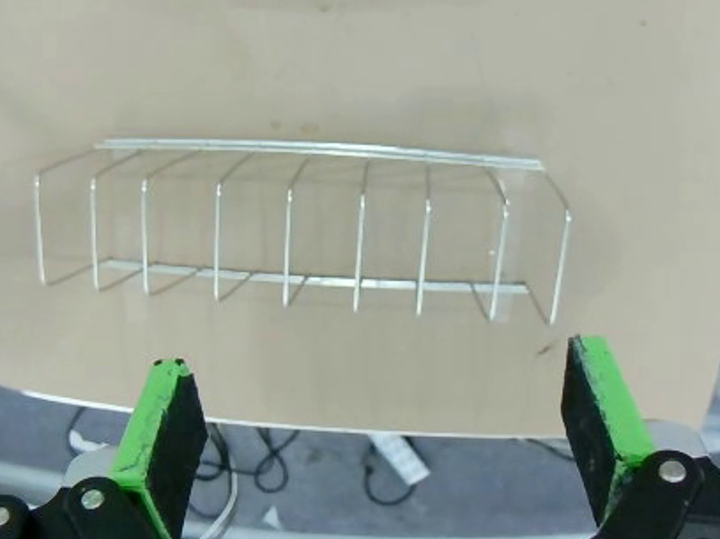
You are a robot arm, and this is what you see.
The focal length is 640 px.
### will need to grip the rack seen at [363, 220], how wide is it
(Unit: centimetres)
11 centimeters

